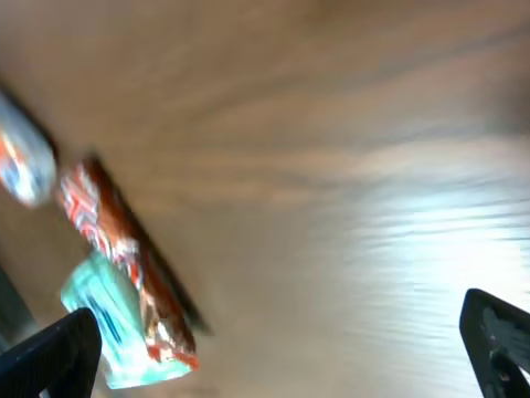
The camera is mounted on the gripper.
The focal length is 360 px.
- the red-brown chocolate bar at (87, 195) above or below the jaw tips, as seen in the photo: above
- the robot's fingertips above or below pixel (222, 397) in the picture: above
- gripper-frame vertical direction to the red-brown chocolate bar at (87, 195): down
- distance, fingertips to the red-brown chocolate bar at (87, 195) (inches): 8.0
